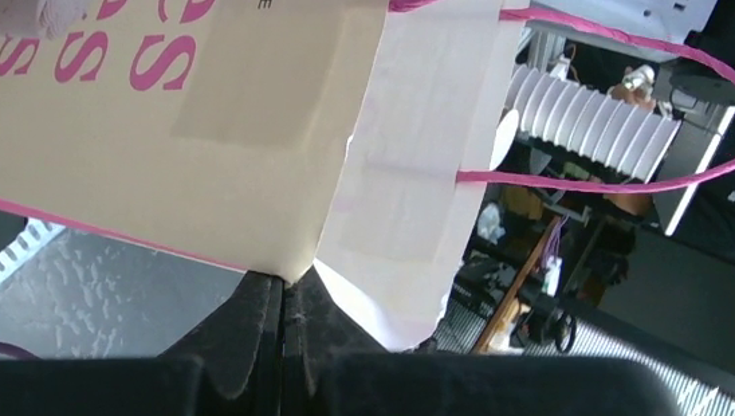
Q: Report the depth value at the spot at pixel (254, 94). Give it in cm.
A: 14.1 cm.
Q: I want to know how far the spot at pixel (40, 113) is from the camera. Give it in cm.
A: 16.7 cm.
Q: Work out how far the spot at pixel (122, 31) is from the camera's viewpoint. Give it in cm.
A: 16.4 cm.
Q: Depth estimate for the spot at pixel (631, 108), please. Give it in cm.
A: 80.4 cm.
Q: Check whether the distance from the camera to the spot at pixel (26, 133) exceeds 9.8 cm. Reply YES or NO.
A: YES.
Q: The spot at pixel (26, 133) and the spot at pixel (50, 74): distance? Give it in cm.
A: 2.0 cm.
